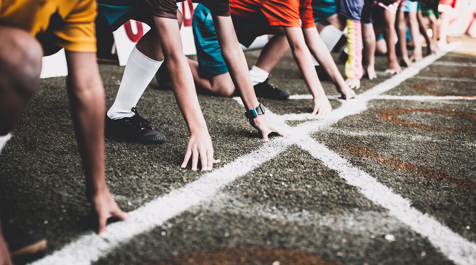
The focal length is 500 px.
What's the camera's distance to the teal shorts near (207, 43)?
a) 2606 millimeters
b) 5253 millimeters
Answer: a) 2606 millimeters
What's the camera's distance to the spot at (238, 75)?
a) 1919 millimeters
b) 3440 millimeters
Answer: a) 1919 millimeters
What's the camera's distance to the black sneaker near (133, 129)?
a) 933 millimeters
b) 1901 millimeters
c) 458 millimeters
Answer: b) 1901 millimeters
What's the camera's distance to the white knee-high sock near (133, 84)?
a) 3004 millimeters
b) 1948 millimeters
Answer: b) 1948 millimeters
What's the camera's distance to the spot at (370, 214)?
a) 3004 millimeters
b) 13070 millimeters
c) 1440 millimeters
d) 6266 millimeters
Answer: c) 1440 millimeters
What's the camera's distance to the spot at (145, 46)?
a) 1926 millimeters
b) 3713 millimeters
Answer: a) 1926 millimeters
